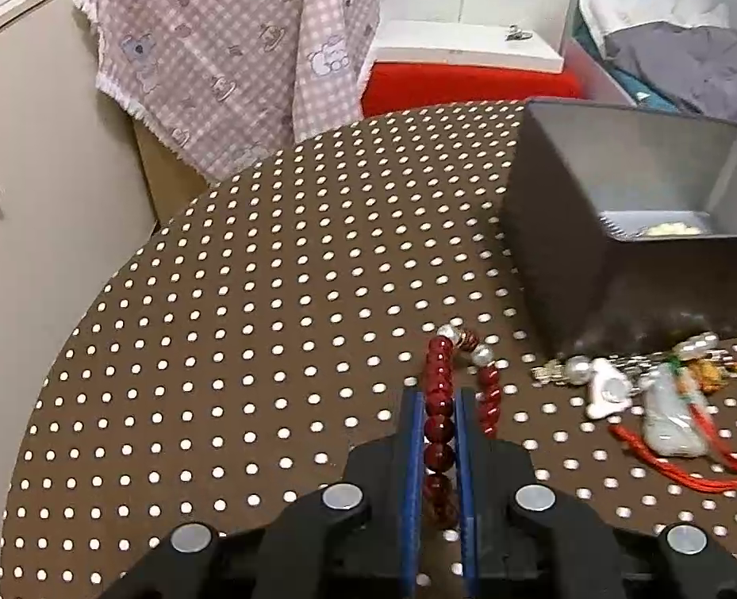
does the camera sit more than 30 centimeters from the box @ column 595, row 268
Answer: no
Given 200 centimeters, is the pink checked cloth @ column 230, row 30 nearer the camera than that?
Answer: yes
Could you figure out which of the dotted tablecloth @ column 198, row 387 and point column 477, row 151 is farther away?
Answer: point column 477, row 151
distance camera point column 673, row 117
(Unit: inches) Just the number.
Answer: 7.6
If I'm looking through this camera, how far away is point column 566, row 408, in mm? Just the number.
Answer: 166
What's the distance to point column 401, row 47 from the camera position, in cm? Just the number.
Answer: 122.3
